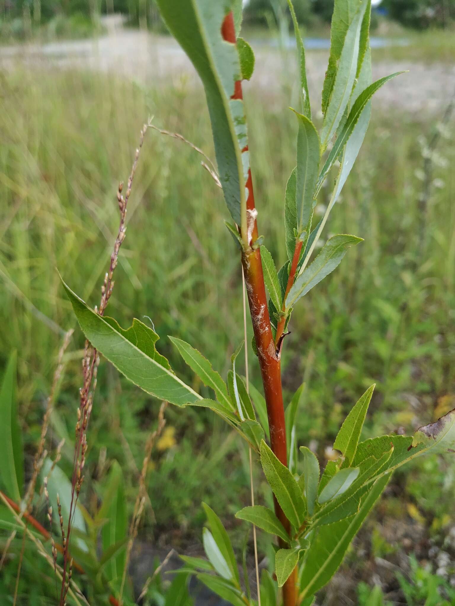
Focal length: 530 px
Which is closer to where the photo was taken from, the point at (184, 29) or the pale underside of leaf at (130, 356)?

point at (184, 29)

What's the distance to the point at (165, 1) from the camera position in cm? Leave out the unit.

12.8

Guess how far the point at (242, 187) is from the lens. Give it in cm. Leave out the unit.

15.7

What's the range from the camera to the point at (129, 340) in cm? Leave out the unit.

19.5

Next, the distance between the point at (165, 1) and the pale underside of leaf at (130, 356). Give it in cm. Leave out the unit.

11.5

